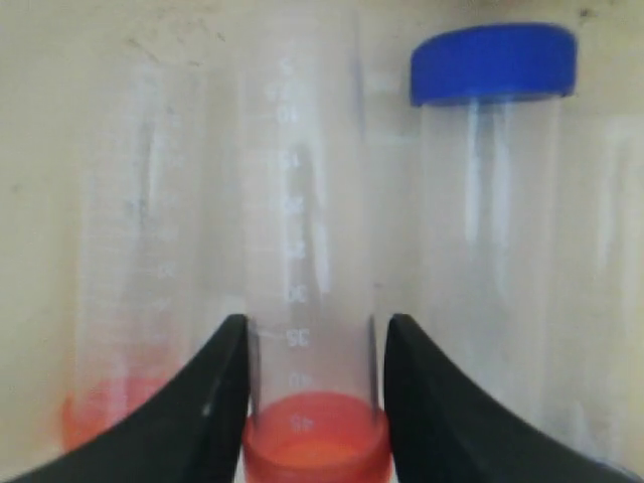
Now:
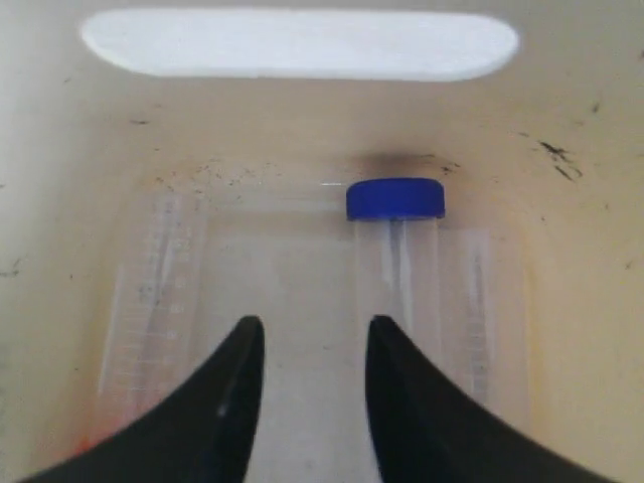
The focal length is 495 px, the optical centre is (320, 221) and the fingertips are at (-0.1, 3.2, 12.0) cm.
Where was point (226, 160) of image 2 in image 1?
[234, 10]
